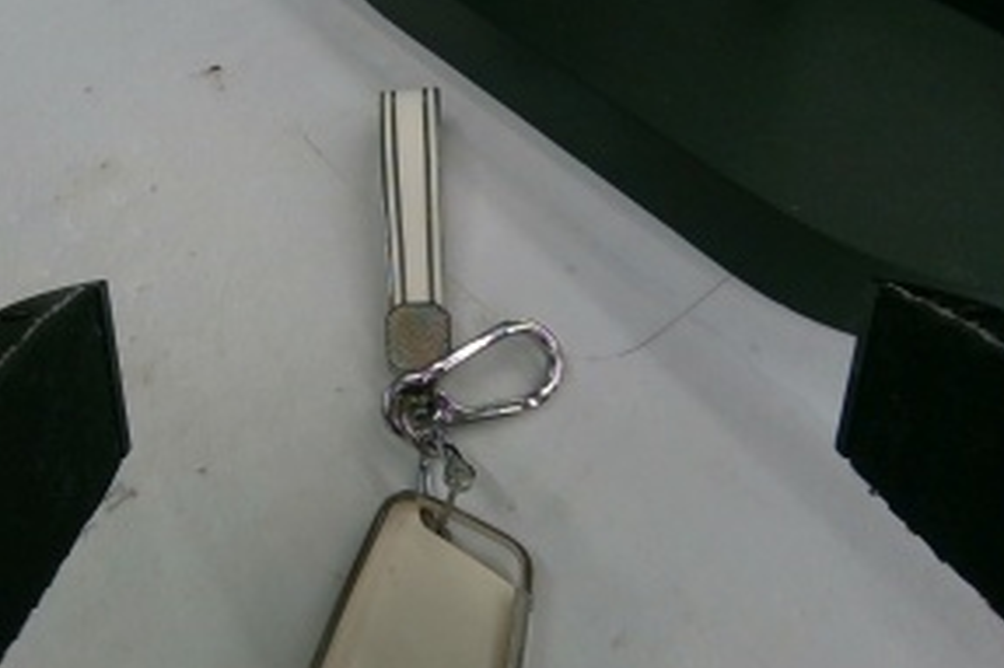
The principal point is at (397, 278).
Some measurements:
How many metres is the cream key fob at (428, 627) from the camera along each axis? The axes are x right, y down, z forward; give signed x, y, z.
(0.006, 0.074, 0.160)
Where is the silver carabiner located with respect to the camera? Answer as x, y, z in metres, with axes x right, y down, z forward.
(0.006, 0.032, 0.185)
